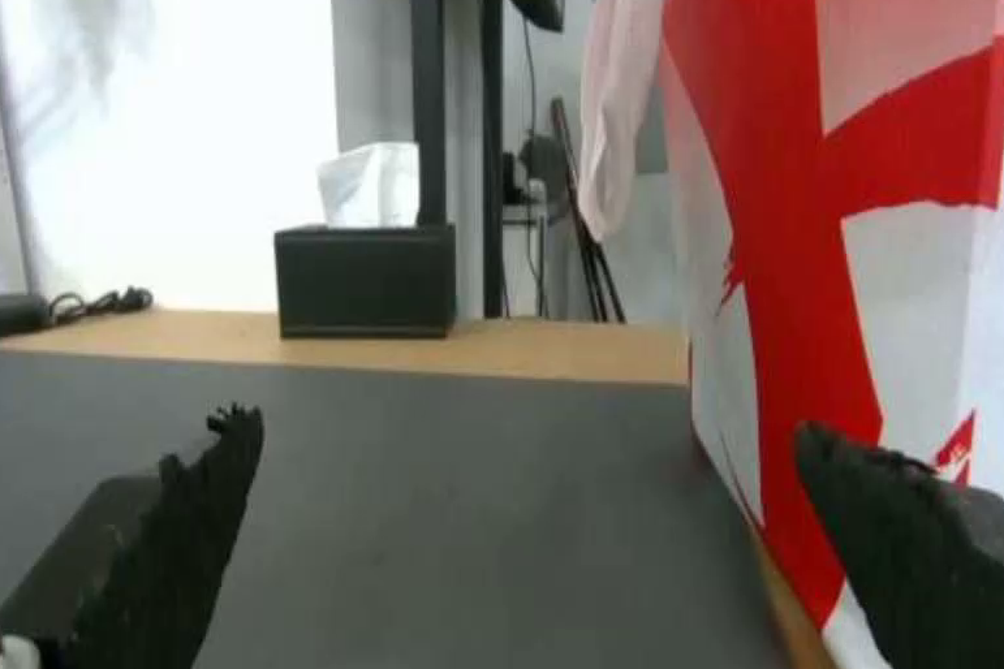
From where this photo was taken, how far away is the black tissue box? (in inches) I'd say 29.0 inches.
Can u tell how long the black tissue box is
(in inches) It comes to about 8.3 inches.
